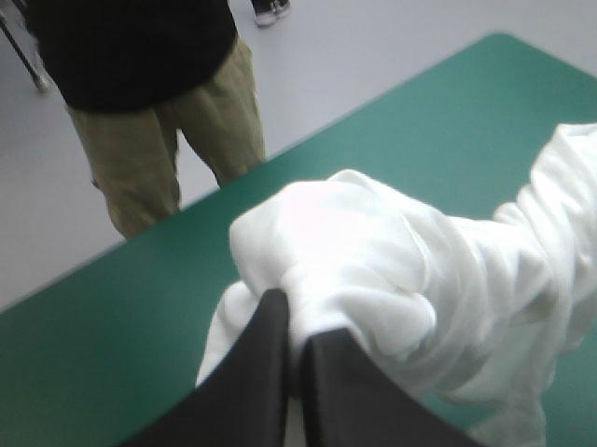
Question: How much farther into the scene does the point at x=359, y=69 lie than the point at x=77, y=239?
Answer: 0.37 meters, approximately.

